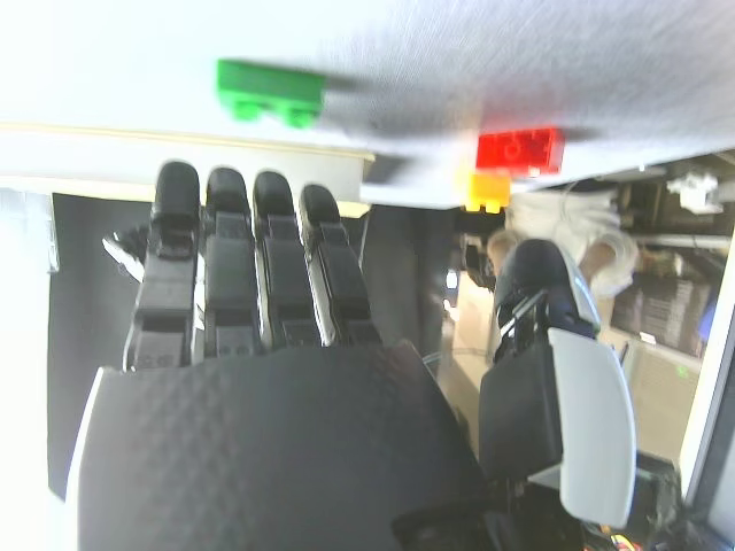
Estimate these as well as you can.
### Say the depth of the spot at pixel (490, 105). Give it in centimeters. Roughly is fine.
12 cm

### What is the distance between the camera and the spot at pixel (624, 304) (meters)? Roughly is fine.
1.86 m

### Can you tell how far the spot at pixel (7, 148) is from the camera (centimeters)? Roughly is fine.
19 cm

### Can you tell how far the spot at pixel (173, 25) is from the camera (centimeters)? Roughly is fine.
8 cm

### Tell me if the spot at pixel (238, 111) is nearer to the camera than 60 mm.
no

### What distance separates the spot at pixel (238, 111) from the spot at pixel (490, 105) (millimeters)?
82 mm

